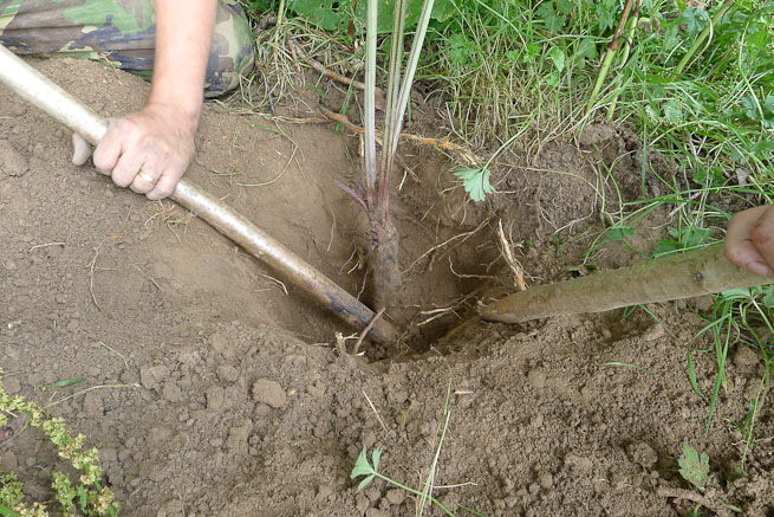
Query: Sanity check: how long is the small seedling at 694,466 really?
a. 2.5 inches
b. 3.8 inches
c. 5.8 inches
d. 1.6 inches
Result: d.
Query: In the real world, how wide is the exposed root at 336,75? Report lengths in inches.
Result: 0.4 inches
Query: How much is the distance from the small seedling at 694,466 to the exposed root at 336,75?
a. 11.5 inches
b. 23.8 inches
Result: b.
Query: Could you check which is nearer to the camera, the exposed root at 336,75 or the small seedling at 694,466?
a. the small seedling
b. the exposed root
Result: a.
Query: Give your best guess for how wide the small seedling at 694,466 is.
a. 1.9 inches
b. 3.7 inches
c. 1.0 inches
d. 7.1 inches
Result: c.
